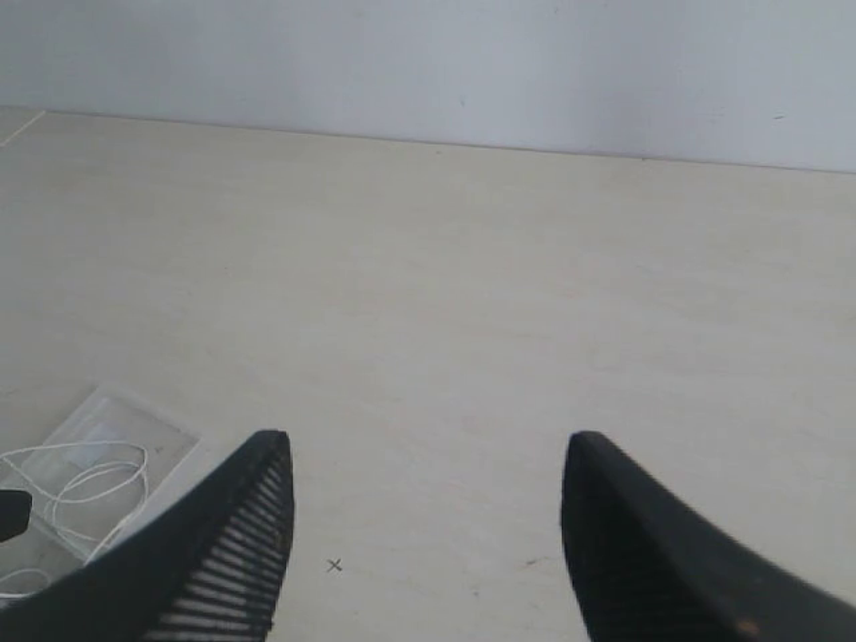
you're the gripper. is the case at pixel [135, 419] less than 70cm from your fingertips? Write 1 for yes and 0 for no.
1
